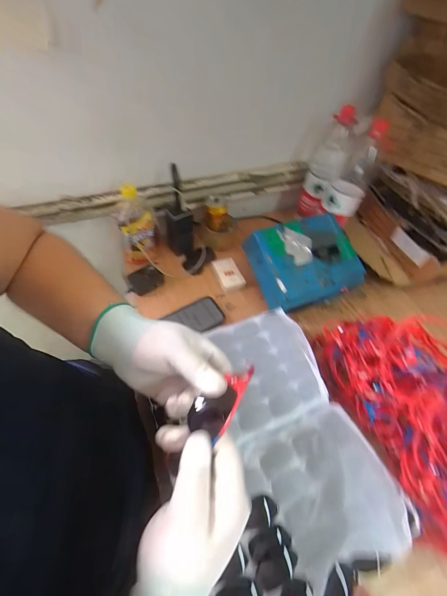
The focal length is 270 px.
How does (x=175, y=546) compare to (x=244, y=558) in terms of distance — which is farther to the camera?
(x=244, y=558)

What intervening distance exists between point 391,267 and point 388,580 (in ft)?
2.138

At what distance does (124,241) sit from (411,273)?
29.92 inches

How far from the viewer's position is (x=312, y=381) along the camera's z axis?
0.459 meters

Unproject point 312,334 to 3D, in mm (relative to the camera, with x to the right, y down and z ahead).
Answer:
(217, 89, 655)

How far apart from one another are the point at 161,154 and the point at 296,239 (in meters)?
0.372

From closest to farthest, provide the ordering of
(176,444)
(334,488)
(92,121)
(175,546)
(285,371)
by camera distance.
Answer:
1. (175,546)
2. (176,444)
3. (334,488)
4. (285,371)
5. (92,121)

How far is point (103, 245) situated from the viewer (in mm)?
652

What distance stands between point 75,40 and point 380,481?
762mm

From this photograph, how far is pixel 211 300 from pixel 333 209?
385mm

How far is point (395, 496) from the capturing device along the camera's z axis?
1.193 feet

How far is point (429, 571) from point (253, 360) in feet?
1.341

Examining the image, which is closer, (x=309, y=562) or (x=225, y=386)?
(x=225, y=386)

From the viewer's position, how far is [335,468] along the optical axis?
1.239ft

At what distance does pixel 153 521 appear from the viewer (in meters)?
0.196

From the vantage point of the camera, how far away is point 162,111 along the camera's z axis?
479 mm

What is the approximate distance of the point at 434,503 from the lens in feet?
1.256

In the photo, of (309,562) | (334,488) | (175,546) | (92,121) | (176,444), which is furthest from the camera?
(92,121)

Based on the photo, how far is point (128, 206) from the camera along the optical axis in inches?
24.80

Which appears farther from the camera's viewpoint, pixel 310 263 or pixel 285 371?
pixel 310 263

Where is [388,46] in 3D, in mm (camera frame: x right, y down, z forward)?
(343, -523, 556)

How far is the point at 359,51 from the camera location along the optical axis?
54.7 cm

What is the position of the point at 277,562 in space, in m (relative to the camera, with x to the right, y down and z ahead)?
(0.069, 0.337, 0.341)
